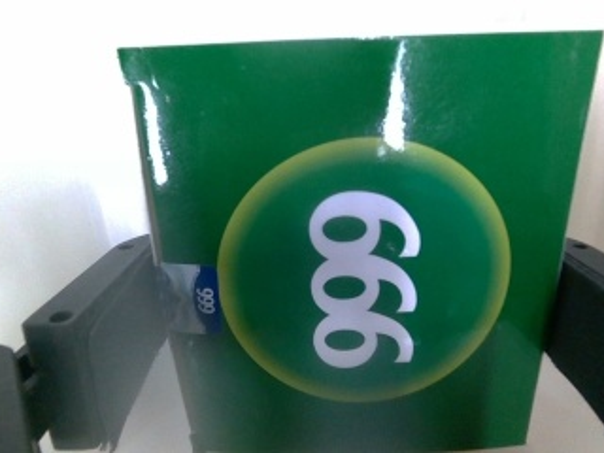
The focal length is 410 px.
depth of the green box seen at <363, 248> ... 0.070 metres
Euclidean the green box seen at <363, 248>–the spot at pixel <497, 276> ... 0.025 metres
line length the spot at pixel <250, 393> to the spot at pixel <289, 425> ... 0.011 metres
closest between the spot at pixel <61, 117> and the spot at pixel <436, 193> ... The spot at pixel <436, 193>
